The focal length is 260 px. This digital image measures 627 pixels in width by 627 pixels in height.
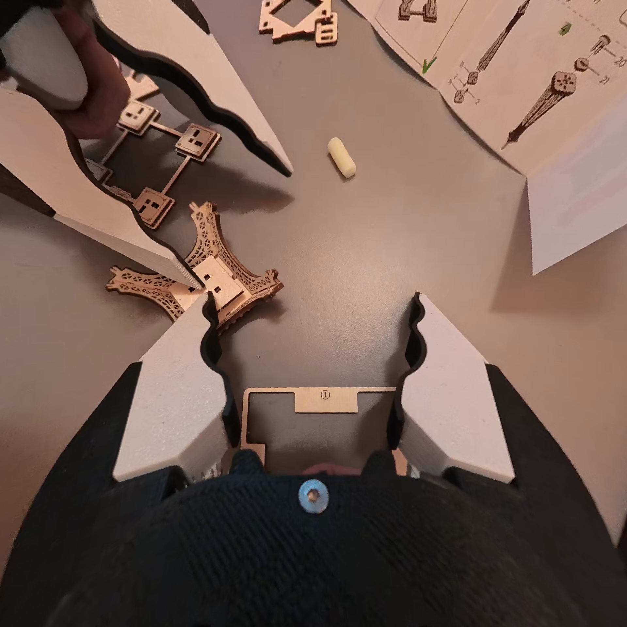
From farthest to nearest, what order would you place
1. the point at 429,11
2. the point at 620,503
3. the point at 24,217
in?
the point at 24,217, the point at 429,11, the point at 620,503

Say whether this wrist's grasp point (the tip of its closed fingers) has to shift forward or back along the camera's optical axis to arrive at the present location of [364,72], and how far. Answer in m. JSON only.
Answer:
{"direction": "forward", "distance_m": 0.038}

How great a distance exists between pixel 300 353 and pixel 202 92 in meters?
0.132

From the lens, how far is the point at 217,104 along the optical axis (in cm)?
12.0

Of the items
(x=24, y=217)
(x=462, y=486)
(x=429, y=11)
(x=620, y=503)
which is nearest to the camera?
(x=462, y=486)

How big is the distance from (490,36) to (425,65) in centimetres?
4.0

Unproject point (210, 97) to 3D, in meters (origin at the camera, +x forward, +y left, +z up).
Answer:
(0.118, 0.046, 0.097)

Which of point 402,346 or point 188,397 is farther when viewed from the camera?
point 402,346

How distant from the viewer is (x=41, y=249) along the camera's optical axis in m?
0.185

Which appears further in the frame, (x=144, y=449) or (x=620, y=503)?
(x=620, y=503)

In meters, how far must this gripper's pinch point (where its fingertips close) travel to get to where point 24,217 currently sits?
0.223

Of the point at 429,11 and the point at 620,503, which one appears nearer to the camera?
the point at 620,503

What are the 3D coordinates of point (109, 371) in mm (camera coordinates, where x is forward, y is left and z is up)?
(159, 123, -35)

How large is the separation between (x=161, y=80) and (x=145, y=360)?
14.0 cm

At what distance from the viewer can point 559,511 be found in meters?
0.051

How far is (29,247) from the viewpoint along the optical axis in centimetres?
18.7

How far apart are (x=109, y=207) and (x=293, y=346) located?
106 mm

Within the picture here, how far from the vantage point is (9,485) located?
0.149 m

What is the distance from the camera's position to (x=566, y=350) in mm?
135

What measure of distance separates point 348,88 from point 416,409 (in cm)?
22.2

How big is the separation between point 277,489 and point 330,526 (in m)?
0.011

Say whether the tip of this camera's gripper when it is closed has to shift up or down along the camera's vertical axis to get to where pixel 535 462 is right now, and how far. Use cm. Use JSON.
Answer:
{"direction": "down", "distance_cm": 4.8}

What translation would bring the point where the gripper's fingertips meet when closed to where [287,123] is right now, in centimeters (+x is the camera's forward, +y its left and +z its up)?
(3.5, 1.9, 12.2)

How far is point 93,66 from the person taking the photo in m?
0.131

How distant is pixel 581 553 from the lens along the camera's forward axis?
0.046 meters

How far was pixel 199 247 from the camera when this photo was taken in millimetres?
157

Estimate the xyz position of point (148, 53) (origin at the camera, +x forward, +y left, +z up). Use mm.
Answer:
(105, 66, 103)
